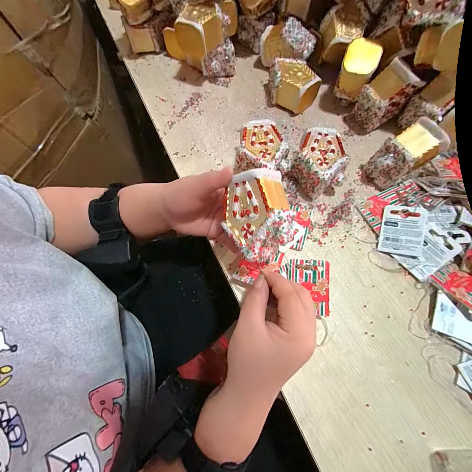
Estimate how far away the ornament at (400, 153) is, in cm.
31.1
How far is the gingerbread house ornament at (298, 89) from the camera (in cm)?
38.0
